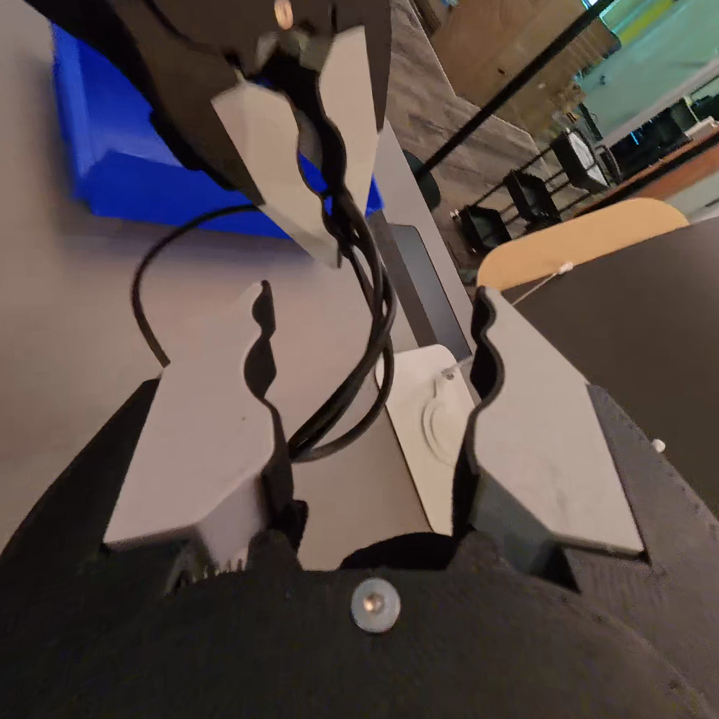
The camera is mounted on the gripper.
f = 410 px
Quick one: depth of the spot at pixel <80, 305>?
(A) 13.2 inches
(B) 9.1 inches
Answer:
(A) 13.2 inches
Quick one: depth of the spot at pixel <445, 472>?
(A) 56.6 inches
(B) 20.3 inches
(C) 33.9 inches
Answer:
(B) 20.3 inches
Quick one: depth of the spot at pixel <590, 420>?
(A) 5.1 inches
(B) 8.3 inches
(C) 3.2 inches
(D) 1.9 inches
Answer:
(C) 3.2 inches
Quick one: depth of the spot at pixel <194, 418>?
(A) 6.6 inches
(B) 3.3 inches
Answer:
(B) 3.3 inches
